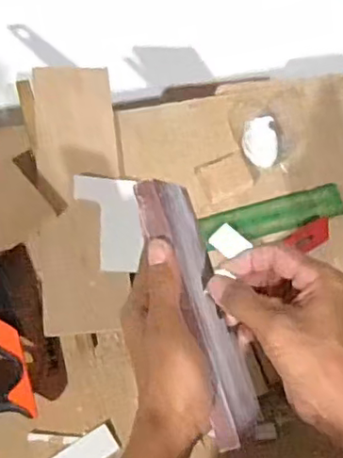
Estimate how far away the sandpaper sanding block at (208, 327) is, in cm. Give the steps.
Edge pixels: (149, 180), (240, 445)
Real size ≈ 19.7 cm
Size in pixels = √((240 − 149)² + (445 − 180)²) = 280 px
Focal length ≈ 600 px
Depth = focal length × real size / size in pixels = 600 × 19.7 / 280 = 42.2 cm
